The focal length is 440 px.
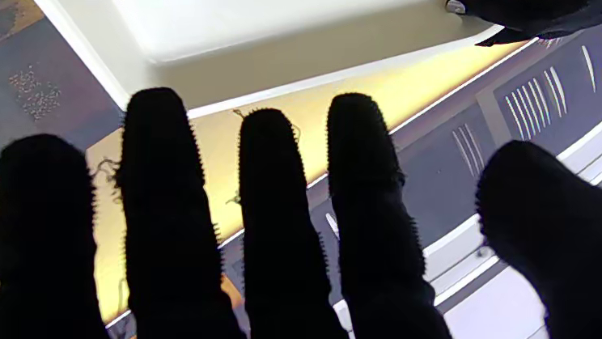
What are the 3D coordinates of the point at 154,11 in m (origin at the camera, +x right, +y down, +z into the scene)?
(-0.104, -0.112, 0.307)

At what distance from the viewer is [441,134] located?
66.2 cm

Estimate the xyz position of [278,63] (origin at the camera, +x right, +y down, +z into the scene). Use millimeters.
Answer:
(-18, -84, 344)

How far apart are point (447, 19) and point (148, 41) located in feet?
0.786

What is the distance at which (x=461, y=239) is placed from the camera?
1.989 feet

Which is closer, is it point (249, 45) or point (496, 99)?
point (249, 45)

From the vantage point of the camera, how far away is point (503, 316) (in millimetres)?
645

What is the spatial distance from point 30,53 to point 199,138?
0.206 meters

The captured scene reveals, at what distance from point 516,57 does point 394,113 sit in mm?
221

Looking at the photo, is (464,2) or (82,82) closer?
(464,2)

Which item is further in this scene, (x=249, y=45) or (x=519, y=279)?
(x=519, y=279)

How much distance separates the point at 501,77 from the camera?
0.668 meters

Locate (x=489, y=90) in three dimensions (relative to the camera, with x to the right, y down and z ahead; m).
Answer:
(0.288, -0.122, 0.668)

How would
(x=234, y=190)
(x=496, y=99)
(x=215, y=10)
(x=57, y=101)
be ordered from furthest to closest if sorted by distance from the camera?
(x=496, y=99) → (x=234, y=190) → (x=57, y=101) → (x=215, y=10)

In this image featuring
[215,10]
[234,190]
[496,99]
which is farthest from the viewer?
[496,99]

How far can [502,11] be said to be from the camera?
12.85 inches

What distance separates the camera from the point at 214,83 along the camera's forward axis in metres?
0.339

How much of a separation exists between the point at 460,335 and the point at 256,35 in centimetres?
51.2

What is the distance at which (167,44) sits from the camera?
329mm

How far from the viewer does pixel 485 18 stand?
1.119 feet

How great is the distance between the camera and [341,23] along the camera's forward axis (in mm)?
351

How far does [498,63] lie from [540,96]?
10.3cm

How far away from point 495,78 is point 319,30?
42.5cm
